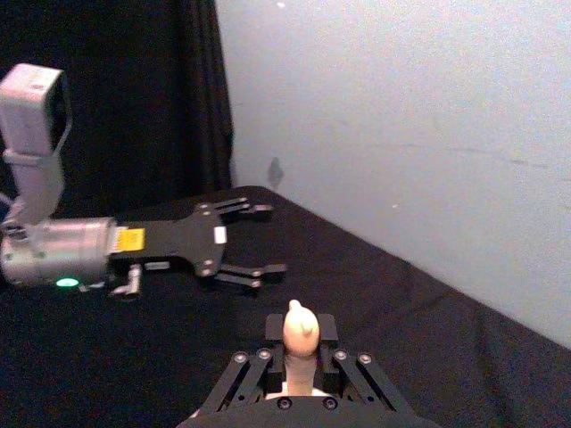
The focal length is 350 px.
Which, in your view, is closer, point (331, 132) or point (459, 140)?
point (459, 140)

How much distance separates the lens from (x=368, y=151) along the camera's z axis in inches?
20.98

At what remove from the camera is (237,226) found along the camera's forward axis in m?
0.66

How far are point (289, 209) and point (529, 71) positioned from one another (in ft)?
1.50

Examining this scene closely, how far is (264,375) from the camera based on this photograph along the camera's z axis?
12.5 centimetres

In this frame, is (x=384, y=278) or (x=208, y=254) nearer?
(x=208, y=254)

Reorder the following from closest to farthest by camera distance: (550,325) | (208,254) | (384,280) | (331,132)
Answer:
(208,254), (550,325), (384,280), (331,132)

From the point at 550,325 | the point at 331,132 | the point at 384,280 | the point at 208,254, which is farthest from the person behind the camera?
the point at 331,132

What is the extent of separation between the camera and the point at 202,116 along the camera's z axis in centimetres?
87.7

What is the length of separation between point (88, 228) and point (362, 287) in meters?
0.33

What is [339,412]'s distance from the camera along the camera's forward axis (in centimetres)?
9.4

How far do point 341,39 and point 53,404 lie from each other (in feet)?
1.84

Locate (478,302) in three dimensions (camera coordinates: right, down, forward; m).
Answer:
(0.236, 0.107, 0.421)

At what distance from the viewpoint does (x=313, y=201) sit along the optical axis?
690mm

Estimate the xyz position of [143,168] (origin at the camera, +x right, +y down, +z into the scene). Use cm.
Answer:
(-36.0, -11.7, 90.0)

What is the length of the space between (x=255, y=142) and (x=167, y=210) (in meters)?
0.26

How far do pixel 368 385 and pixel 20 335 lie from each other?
42.6 cm

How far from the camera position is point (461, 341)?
1.199ft

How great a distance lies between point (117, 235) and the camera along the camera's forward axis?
308 mm

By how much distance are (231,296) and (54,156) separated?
0.28m

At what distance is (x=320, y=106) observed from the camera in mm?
600

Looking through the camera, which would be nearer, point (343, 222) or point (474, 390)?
point (474, 390)

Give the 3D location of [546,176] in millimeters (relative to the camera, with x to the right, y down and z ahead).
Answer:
(258, -38, 341)
